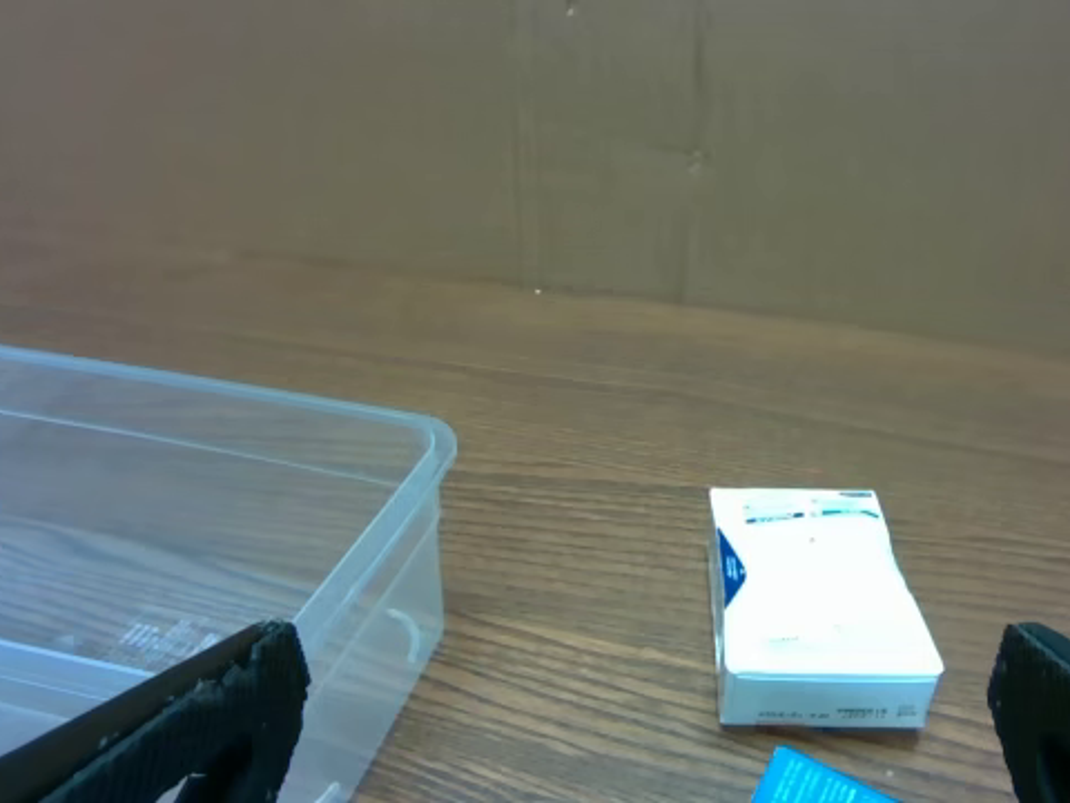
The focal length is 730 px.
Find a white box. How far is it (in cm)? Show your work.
Pixel: (825, 650)
Opposite edges: (714, 608), (917, 608)
Span in the image = 917 - 714 = 203 px
Real span ~ 8.0 cm
Distance from the camera = focal length * real span / span in the image = 730 * 8.0 / 203 = 28.8 cm
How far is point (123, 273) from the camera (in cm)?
64.2
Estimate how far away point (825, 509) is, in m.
0.34
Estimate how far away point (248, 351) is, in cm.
52.8
